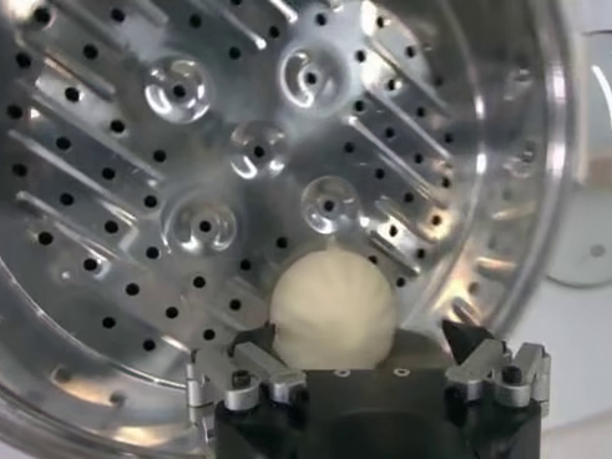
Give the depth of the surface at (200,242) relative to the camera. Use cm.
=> 23.7
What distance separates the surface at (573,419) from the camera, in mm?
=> 484
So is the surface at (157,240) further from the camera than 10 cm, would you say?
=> Yes.
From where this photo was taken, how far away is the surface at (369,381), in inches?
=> 6.2
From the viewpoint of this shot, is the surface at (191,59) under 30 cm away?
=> Yes.
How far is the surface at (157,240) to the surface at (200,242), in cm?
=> 2.2
